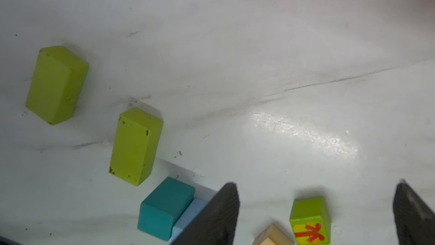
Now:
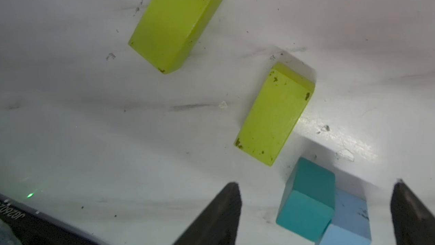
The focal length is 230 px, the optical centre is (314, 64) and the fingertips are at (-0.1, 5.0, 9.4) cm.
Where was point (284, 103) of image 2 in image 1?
[134, 139]
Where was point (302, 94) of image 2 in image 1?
[143, 131]
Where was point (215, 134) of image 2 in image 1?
[102, 164]
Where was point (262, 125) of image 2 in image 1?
[123, 156]
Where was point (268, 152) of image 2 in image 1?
[132, 175]
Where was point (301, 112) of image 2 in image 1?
[150, 143]
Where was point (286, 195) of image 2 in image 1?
[140, 207]
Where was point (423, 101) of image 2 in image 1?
[239, 127]
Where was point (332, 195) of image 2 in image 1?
[186, 204]
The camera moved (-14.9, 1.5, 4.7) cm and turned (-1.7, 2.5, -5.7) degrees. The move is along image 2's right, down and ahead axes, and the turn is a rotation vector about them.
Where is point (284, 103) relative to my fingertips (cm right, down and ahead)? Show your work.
Same point in image 1: (134, 139)
Lens distortion: small
Corrected for the turn = (134, 139) rotated by (1.7, -2.5, 5.7) degrees = (112, 115)
Disparity in x = 112 - 284 = -172 px
Pixels from centre = 112 - 314 = -202 px
Depth = (focal length * move right - pixels from centre * move ahead) / disparity = (230 * (-14.9) - (-202) * 4.7) / (-172) = (-3427 - (-949.4)) / (-172) = -2477.6 / (-172) = 14.4 cm
Right of the camera = (x - centre x) * depth / focal length = (284 - 314) * 14.4 / 230 = -1.9 cm
Down from the camera = (y - centre y) * depth / focal length = (103 - 64) * 14.4 / 230 = 2.4 cm
Offset = (right, down, depth) - fingertips = (-1.9, 2.4, 14.4) - (-0.1, 5.0, 9.4) = (-1.8, -2.6, 5.0) cm
Would closing now pinch that exact spot? no
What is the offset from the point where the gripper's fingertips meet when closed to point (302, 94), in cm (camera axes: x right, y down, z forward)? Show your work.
Same point in image 1: (143, 131)
Lens distortion: small
Corrected for the turn = (143, 131) rotated by (1.7, -2.5, 5.7) degrees = (122, 108)
Disparity in x = 122 - 302 = -180 px
Pixels from centre = 122 - 314 = -192 px
Depth = (focal length * move right - pixels from centre * move ahead) / disparity = (230 * (-14.9) - (-192) * 4.7) / (-180) = (-3427 - (-902.4)) / (-180) = -2524.6 / (-180) = 14.0 cm
Right of the camera: about -0.8 cm
Down from the camera: about 1.7 cm
Offset = (right, down, depth) - fingertips = (-0.8, 1.7, 14.0) - (-0.1, 5.0, 9.4) = (-0.7, -3.3, 4.6) cm
Would closing now pinch that exact spot? no
